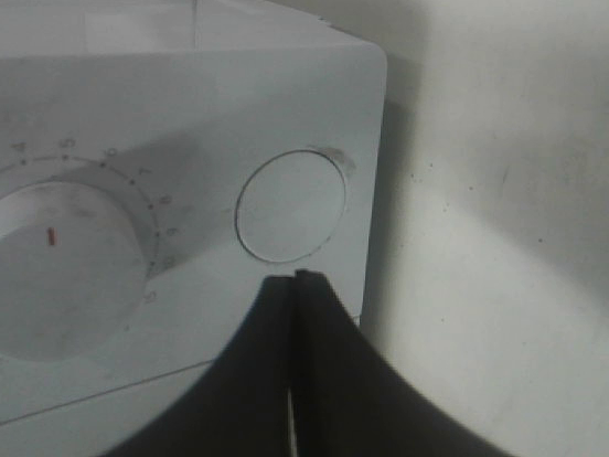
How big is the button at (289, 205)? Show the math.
True size ≈ 3.7 cm
Edges: (263, 261), (317, 150)
Apparent size = √((317 - 263)² + (261 - 150)²) = 123 px
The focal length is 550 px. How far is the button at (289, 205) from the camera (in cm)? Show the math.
Distance from the camera = focal length · true size / apparent size = 550 · 3.7 / 123 = 16.5 cm
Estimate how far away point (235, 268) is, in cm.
16.0
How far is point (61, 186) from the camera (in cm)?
12.7
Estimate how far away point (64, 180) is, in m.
0.130
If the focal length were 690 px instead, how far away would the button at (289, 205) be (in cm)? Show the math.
Distance from the camera = focal length · true size / apparent size = 690 · 3.7 / 123 = 20.8 cm
